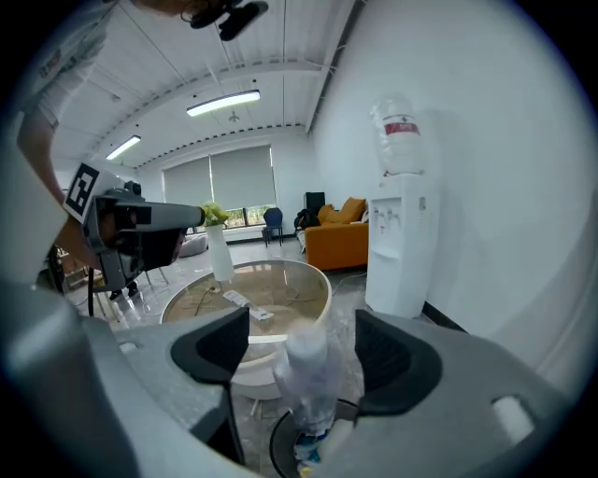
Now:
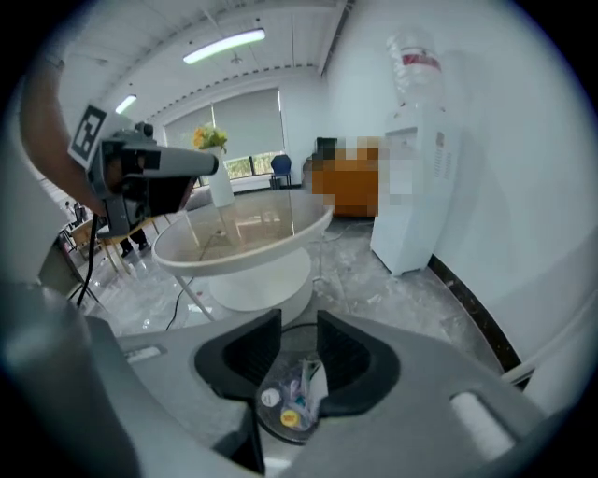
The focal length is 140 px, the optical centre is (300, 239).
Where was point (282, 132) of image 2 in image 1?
[274, 186]
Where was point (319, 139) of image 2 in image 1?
[307, 194]
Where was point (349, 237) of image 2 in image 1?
[344, 292]
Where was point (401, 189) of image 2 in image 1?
[389, 253]
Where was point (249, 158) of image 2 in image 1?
[243, 209]
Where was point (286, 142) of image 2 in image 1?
[277, 196]
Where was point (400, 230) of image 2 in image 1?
[392, 288]
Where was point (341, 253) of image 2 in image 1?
[338, 311]
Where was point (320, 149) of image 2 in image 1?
[310, 206]
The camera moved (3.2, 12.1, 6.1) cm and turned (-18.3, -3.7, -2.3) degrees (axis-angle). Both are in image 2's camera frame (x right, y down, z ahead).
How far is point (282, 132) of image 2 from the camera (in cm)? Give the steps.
Match in image 1: (274, 186)
Lens distortion: too large to triangulate
Depth ≈ 298.2 cm
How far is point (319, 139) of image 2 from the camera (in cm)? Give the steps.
Match in image 1: (307, 194)
Lens distortion: too large to triangulate
Depth ≈ 243.1 cm
